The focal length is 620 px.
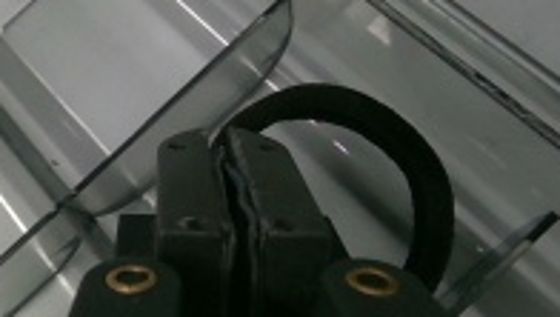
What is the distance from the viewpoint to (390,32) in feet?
0.46

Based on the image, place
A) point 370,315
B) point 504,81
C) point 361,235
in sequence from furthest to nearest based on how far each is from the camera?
point 361,235 → point 504,81 → point 370,315

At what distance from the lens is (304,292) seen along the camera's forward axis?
72 millimetres

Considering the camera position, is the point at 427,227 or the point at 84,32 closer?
the point at 427,227

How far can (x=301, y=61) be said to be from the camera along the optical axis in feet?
0.46

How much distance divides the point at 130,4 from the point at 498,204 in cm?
9.2

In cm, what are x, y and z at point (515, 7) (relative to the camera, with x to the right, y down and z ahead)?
(4.8, -3.2, 14.1)

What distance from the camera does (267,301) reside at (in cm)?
7.2

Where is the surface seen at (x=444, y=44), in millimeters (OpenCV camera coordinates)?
(23, -17, 96)

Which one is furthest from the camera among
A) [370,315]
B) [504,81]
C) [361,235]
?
[361,235]

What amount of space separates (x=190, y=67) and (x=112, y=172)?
0.121 feet

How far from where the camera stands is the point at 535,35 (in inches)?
5.49

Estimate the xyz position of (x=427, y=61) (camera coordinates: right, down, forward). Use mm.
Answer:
(29, -20, 137)

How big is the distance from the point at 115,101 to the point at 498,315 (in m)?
0.09

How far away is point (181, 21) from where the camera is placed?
0.15 m

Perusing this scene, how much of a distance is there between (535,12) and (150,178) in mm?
87

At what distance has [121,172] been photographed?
120 mm

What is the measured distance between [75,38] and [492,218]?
0.10 m

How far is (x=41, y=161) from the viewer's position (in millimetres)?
138

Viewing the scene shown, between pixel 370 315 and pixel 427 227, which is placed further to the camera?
pixel 427 227

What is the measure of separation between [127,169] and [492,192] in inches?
2.79

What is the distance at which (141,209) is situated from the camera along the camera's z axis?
0.12 metres
